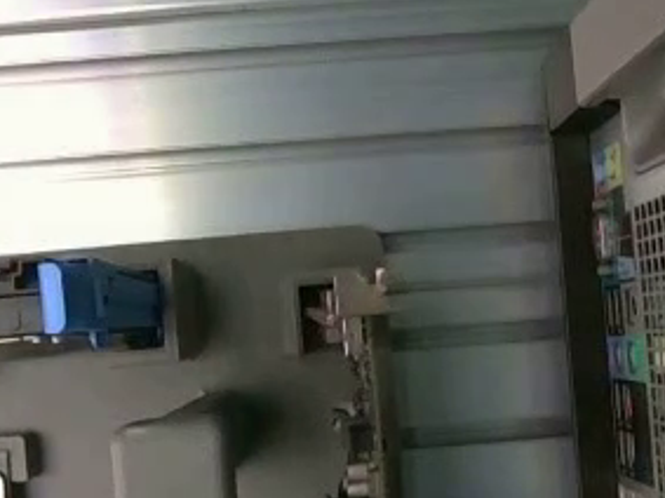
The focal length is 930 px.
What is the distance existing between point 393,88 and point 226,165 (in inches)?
2.95

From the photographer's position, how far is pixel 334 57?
0.383m

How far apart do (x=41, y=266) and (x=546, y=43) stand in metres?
0.247

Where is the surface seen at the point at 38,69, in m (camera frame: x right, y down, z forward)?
(-0.120, -0.073, 0.384)

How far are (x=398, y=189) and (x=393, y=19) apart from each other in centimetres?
6.9

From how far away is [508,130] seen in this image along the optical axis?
1.247ft

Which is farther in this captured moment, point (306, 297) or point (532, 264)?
point (532, 264)

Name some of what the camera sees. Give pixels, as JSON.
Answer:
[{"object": "gpu", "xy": [372, 414]}]

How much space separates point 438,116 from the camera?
1.250 ft

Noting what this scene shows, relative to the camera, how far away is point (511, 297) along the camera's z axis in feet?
1.230

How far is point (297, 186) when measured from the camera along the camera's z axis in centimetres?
37.9

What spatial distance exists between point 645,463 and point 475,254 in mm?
105

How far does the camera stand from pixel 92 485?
0.361 m

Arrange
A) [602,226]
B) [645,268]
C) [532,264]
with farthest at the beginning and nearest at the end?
[532,264]
[602,226]
[645,268]

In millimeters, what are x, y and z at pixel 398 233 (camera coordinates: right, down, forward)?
(27, -6, 378)

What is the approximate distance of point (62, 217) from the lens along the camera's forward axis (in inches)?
14.89

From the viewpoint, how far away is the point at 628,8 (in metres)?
0.276

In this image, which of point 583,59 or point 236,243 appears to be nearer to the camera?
point 583,59
